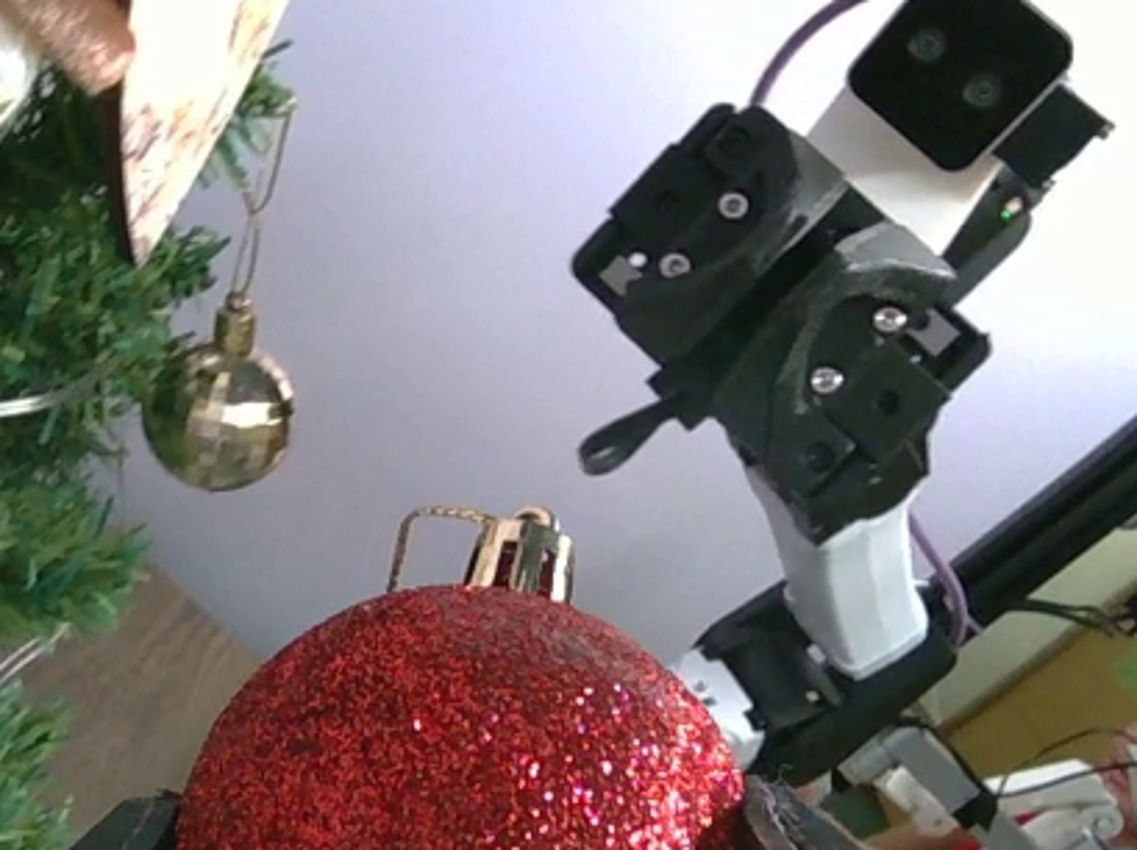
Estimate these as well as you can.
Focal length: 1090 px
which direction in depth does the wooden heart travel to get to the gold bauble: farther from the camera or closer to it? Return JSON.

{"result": "farther"}

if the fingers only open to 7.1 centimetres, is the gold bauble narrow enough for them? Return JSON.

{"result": true}

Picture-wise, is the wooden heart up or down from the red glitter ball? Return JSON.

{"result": "up"}

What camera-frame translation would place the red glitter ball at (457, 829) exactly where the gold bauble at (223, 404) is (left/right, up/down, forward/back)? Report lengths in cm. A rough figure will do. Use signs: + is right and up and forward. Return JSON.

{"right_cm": -6, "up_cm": 4, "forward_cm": 19}

